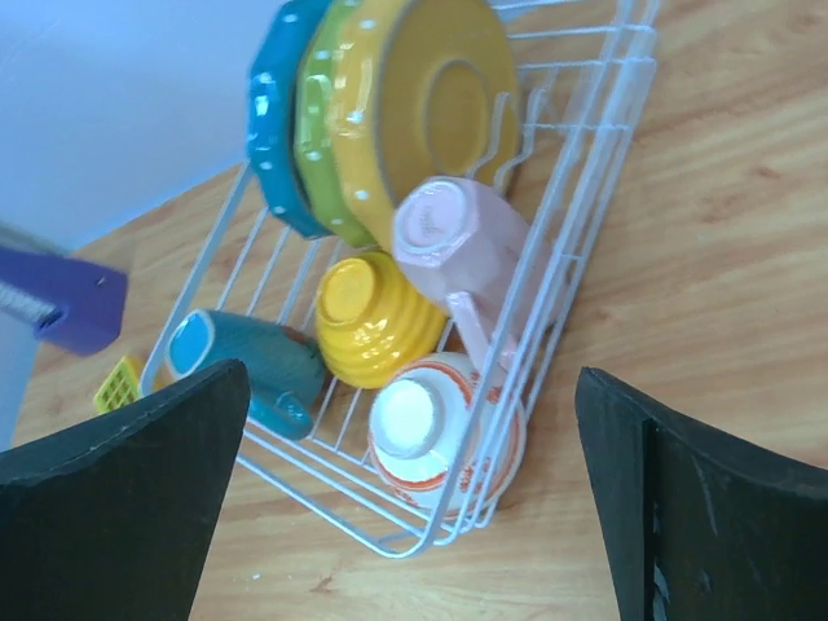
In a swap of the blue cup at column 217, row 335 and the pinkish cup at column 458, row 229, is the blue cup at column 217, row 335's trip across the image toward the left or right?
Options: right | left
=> right
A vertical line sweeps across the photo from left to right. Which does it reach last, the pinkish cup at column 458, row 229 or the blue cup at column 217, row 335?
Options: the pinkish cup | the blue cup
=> the pinkish cup
